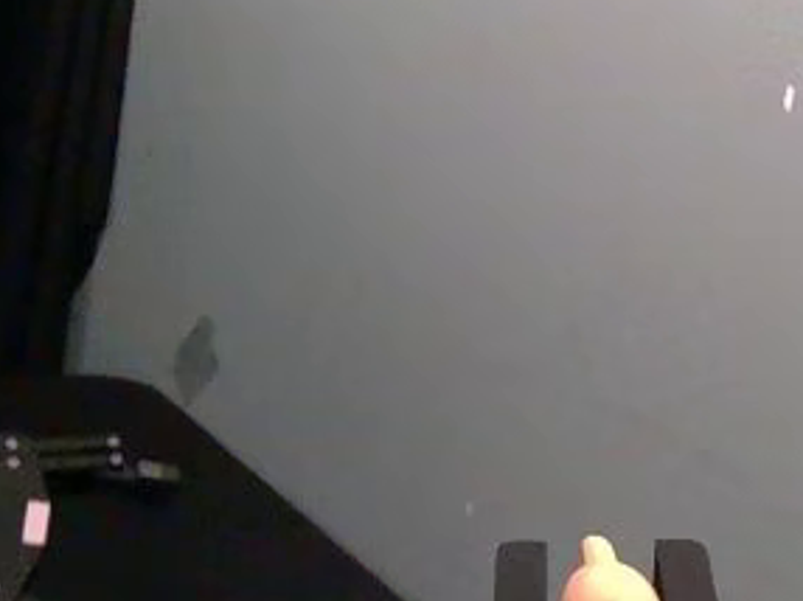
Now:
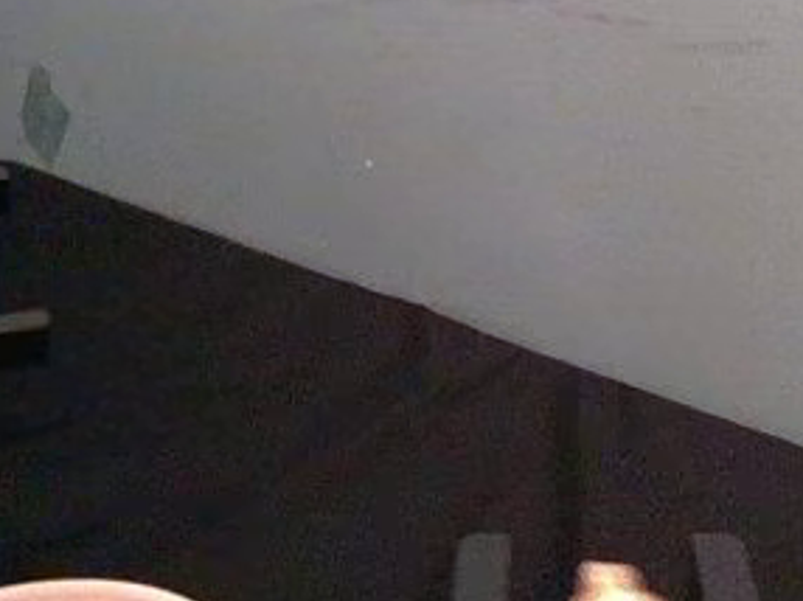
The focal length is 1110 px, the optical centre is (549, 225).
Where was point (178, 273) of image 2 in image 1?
[270, 554]
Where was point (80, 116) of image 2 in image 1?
[227, 371]
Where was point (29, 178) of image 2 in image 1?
[166, 410]
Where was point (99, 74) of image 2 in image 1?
[259, 344]
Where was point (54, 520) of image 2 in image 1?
out of view
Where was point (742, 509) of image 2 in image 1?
out of view
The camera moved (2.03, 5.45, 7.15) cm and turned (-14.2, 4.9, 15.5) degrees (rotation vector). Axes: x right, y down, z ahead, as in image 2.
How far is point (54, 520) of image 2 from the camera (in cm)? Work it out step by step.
In image 1: out of view, so can't triangulate
Estimated depth ≈ 44.5 cm
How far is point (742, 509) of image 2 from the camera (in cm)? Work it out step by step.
In image 1: out of view, so can't triangulate
Estimated depth ≈ 44.5 cm
